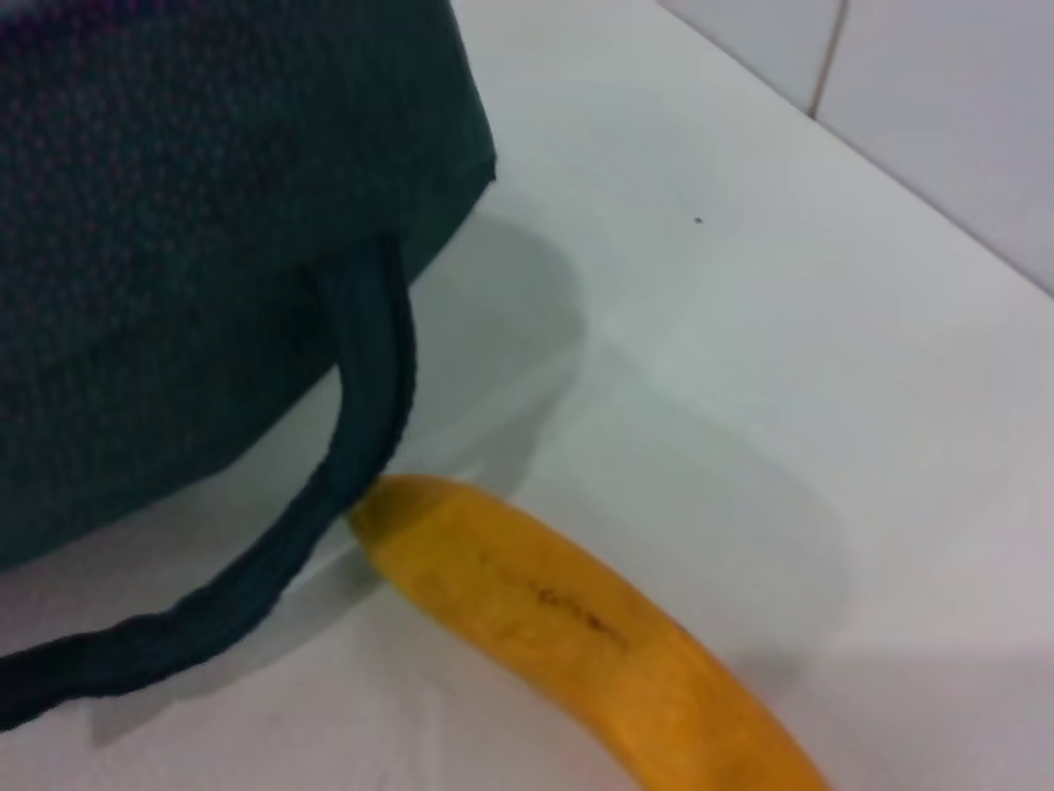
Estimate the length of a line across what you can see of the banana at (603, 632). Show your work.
Actual span: about 3.0 cm
Edge pixels: (551, 698), (637, 591)
Apparent span = sqrt((637 - 551)^2 + (698 - 591)^2) = 137 px
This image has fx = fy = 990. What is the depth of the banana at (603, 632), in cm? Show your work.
Depth = focal length * actual span / apparent span = 990 * 3.0 / 137 = 21.7 cm
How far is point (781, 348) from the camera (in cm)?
31.1
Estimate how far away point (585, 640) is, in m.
0.222
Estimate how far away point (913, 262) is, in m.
0.332
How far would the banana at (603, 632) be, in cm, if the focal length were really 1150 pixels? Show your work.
Depth = focal length * actual span / apparent span = 1150 * 3.0 / 137 = 25.2 cm
